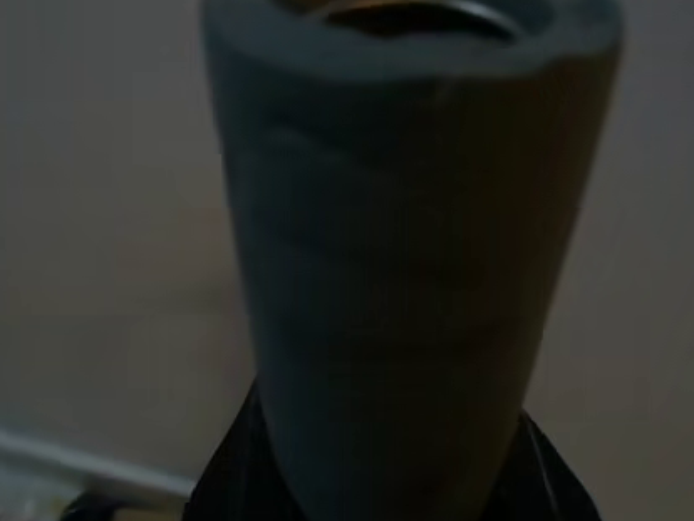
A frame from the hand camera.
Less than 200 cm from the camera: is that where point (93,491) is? Yes
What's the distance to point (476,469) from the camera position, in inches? 2.5 in
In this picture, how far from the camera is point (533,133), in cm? 5.6 cm
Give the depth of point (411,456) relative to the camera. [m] 0.059 m
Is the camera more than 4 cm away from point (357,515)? Yes
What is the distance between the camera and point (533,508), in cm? 6.6 cm
